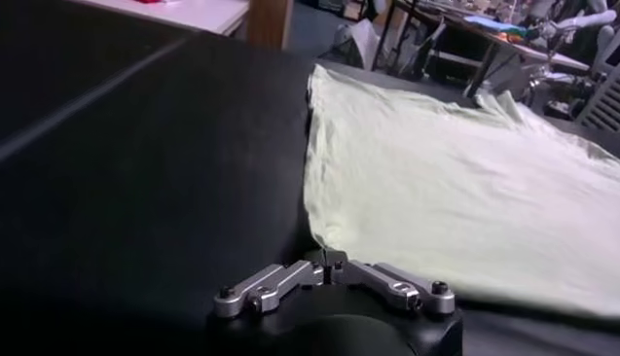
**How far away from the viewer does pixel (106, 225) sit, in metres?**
~0.226 metres

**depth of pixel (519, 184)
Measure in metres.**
~0.405 metres

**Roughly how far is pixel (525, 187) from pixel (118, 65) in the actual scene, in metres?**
~0.556 metres

